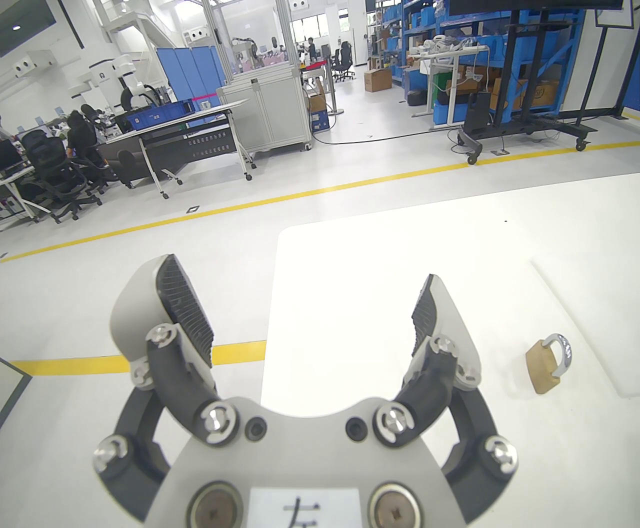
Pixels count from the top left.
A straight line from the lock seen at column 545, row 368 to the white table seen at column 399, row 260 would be 217 millimetres long.
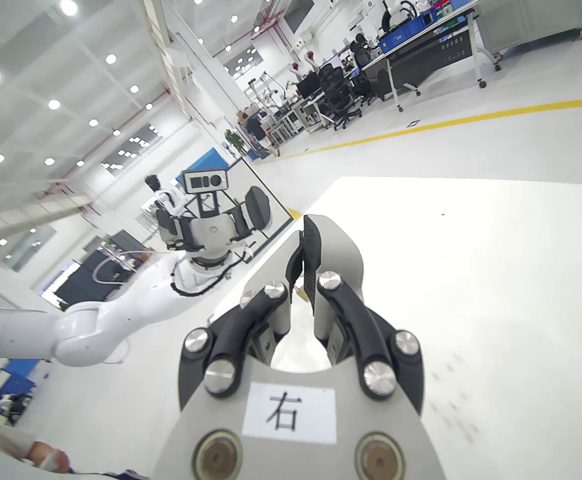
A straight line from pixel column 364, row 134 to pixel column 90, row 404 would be 5019 millimetres long.
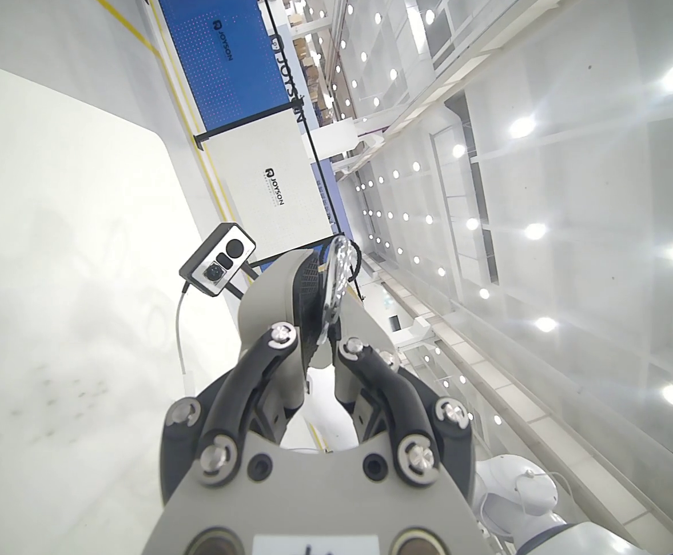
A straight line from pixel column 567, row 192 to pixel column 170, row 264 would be 7474 millimetres long.
